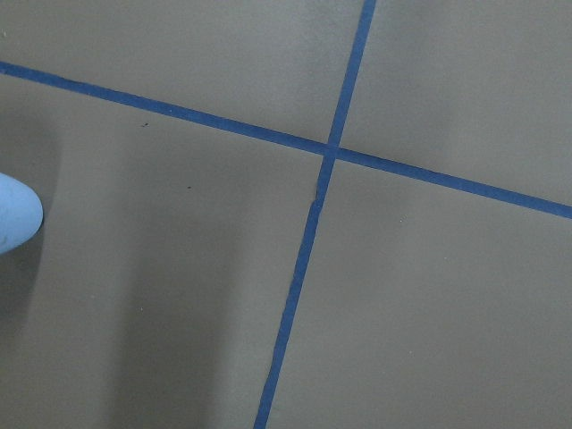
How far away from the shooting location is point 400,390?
0.35 meters

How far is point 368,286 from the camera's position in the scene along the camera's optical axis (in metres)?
0.35

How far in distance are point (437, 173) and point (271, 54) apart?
173 millimetres

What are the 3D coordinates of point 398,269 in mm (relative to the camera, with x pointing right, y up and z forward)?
(95, -48, 352)

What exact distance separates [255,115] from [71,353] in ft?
0.84

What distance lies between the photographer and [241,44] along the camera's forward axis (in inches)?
13.77

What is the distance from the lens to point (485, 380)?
353 mm

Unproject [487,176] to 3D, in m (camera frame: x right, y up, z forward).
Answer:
(0.170, 0.031, 0.351)

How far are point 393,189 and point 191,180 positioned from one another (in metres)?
0.17

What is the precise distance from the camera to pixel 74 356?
35.2 cm

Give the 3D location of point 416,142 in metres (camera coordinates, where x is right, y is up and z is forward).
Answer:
(0.109, 0.060, 0.351)

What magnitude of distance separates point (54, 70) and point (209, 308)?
242 millimetres

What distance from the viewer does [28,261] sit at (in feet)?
1.15

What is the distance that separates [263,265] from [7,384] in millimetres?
242

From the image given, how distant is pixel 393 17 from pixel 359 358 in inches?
11.48

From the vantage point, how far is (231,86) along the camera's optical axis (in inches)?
13.78

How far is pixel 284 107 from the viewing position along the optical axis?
1.149 ft

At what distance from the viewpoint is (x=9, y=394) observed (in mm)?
352
